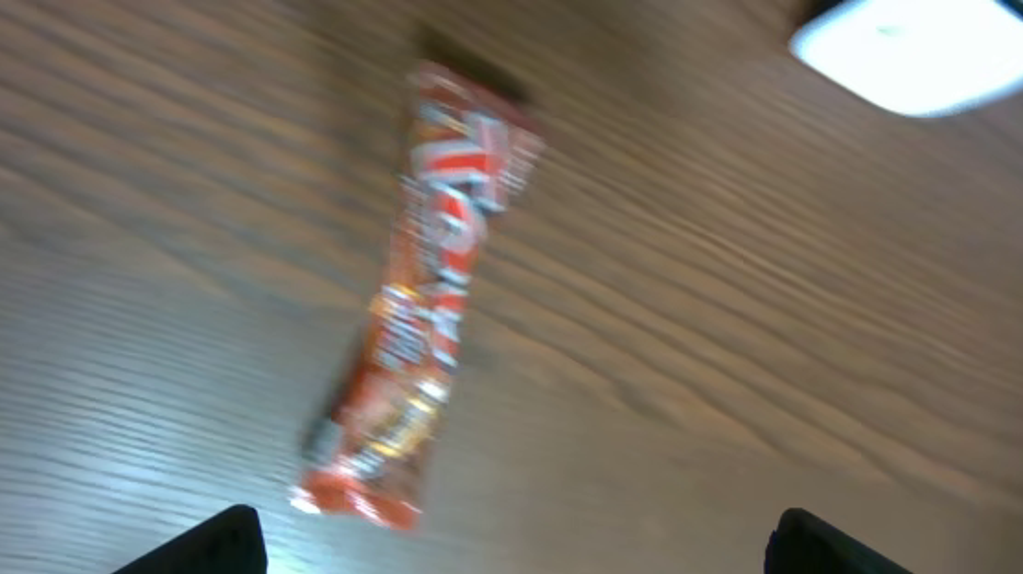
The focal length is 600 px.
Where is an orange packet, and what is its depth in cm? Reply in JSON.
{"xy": [473, 148], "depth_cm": 20.6}
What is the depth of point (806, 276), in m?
0.307
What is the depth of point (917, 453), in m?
0.357
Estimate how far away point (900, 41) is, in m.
0.253
